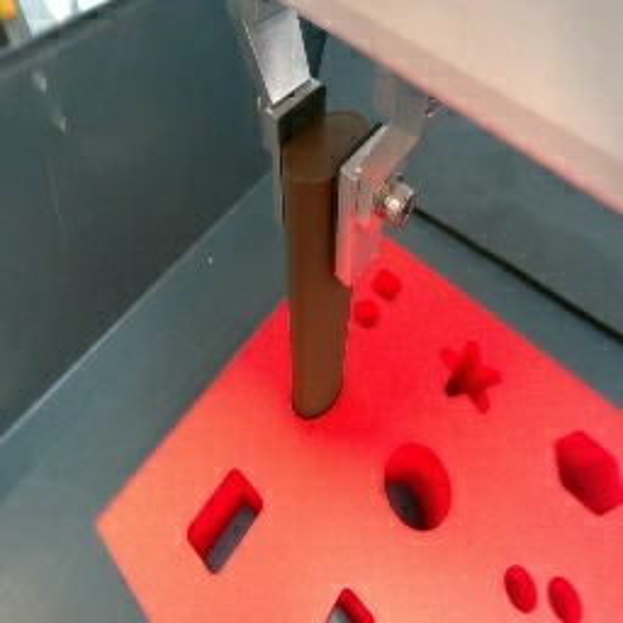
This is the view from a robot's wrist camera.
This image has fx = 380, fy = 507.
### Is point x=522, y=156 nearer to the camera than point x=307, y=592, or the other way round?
point x=307, y=592

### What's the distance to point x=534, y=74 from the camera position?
~2.5 inches

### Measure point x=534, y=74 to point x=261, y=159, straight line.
~13.5 inches

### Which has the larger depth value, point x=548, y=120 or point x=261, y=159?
point x=261, y=159

